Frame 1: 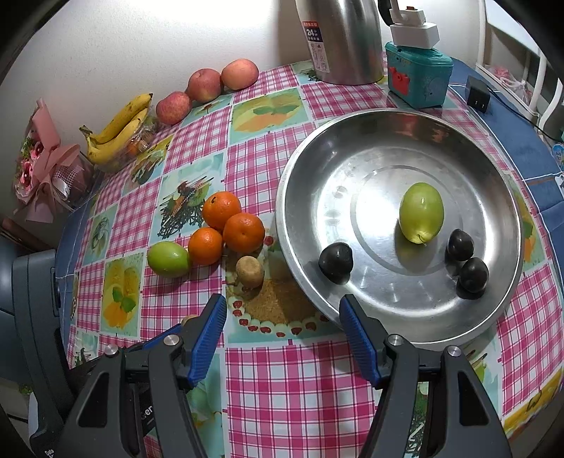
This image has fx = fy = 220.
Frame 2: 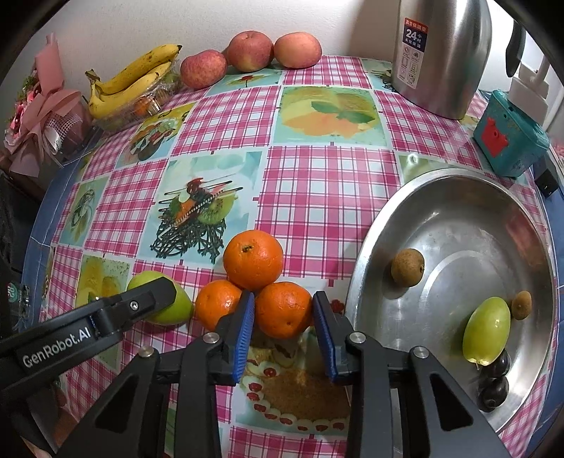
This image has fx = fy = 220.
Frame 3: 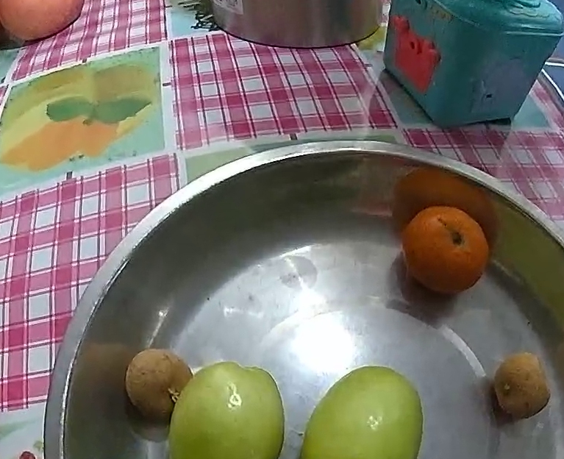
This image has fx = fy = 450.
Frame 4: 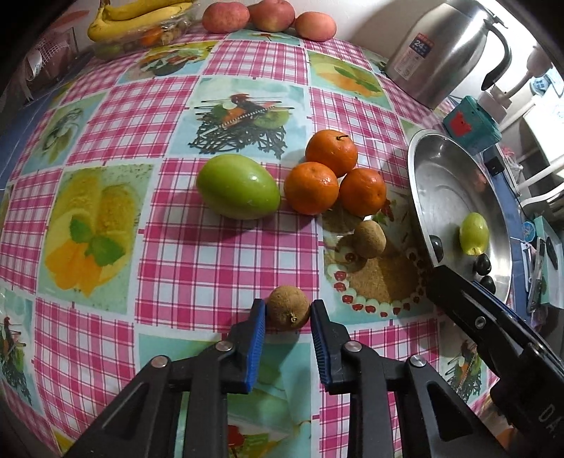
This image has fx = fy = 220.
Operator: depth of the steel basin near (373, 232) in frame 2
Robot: 122 mm
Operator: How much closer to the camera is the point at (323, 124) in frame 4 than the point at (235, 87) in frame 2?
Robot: 75 mm
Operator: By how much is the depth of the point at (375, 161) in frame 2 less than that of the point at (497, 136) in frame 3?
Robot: 81 mm
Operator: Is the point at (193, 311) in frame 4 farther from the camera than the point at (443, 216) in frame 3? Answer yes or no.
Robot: no
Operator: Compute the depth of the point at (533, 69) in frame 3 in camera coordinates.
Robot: 221 mm
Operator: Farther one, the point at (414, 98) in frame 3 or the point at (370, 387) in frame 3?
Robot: the point at (414, 98) in frame 3
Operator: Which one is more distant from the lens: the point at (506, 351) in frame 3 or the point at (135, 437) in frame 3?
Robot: the point at (506, 351) in frame 3
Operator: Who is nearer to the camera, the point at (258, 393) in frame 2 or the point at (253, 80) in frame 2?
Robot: the point at (258, 393) in frame 2
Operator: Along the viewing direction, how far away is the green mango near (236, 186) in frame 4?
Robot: 115 mm
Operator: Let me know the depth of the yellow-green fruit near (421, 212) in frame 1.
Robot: 135 mm
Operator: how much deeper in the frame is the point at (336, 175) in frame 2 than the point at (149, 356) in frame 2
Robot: 115 mm
